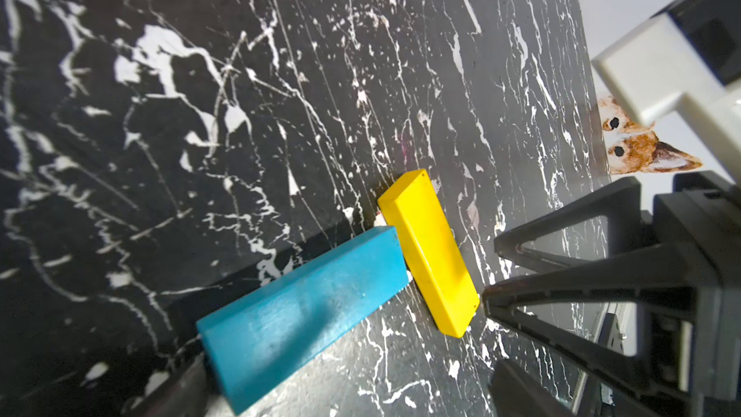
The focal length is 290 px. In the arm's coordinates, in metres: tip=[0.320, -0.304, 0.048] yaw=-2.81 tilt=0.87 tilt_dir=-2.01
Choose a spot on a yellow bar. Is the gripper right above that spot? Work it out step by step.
Yellow bar: pixel (410, 208)
Going straight down, the gripper lands at: (325, 360)
Gap right in the image: about 0.048 m
Gap up in the image: about 0.056 m
Image right, in the arm's axes = (cos(yaw), sin(yaw)) = (cos(-2.81), sin(-2.81)) = (-0.946, -0.326)
Image up, in the arm's axes = (-sin(yaw), cos(yaw)) = (0.326, -0.946)
Move = gap right * image right + gap up * image up = 0.048 * (-0.946, -0.326) + 0.056 * (0.326, -0.946) = (-0.027, -0.069) m
New position = tip + move = (0.320, -0.304) + (-0.027, -0.069) = (0.293, -0.373) m
Distance to move = sqrt((-0.027)^2 + (-0.069)^2) = 0.074 m
Lined up (within 0.02 m)? 0.074 >= 0.02, so no
